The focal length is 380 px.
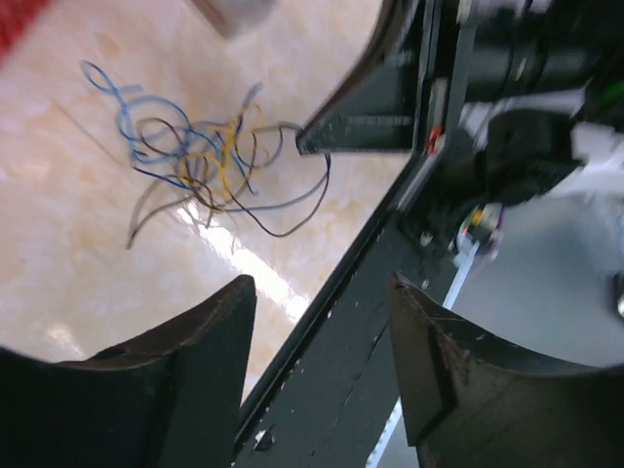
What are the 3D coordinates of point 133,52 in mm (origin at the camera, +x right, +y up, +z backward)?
(-151, 150, -309)

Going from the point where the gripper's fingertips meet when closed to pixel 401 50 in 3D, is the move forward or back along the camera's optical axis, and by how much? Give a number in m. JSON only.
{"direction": "forward", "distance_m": 0.069}

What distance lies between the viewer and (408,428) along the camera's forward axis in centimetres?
11.1

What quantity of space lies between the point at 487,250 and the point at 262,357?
323mm

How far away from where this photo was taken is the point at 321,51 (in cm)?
40.9

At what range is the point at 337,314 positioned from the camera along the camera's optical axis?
36.4 centimetres

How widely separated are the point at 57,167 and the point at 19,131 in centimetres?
3.2

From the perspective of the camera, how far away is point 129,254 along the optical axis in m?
0.283

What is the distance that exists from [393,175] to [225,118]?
196mm

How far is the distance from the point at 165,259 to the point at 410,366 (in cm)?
23.8

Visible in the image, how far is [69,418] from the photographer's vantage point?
4.6 cm

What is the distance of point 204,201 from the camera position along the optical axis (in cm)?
31.9

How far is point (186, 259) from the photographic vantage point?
0.304 meters

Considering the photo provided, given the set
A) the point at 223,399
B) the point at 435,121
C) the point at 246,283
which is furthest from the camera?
the point at 435,121

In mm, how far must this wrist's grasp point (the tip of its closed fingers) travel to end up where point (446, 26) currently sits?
162

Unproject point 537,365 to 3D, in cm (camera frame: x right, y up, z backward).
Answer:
(3.5, -2.1, -6.0)

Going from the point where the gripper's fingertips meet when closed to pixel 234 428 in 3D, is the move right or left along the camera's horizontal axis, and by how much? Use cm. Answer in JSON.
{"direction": "left", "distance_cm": 2.6}

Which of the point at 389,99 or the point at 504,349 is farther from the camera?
the point at 389,99

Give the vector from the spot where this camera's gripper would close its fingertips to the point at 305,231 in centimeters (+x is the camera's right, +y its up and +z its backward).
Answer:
(-1.2, 2.2, -21.4)

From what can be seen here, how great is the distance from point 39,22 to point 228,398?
320 mm

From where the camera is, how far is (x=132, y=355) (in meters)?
0.071

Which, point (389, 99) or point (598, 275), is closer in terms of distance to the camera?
point (389, 99)

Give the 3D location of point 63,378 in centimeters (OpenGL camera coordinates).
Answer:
(-3.0, -1.7, -4.4)

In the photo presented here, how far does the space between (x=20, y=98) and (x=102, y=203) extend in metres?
0.089

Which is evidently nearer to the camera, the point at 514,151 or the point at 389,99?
the point at 389,99

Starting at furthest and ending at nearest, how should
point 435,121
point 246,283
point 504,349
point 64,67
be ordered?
point 64,67 > point 435,121 > point 246,283 > point 504,349

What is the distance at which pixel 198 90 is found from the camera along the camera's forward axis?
33.2 centimetres
